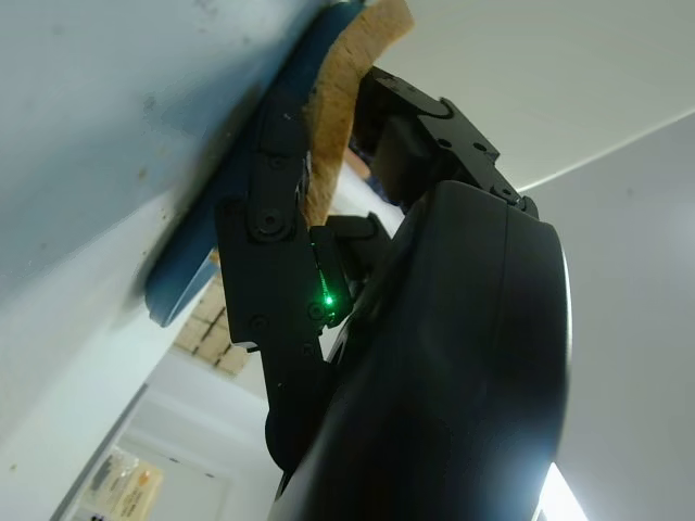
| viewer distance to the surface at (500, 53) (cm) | 17 |
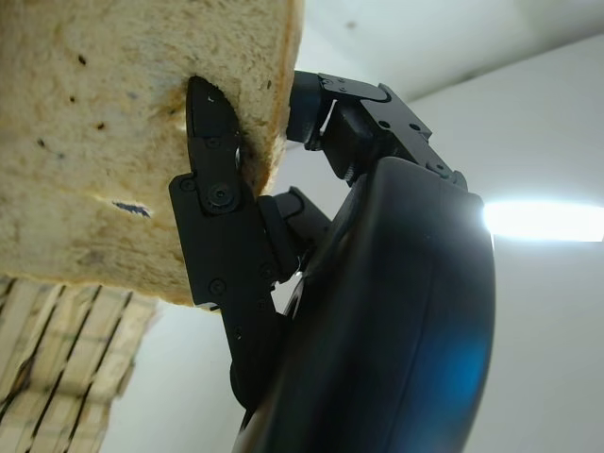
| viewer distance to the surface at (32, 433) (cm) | 225 |
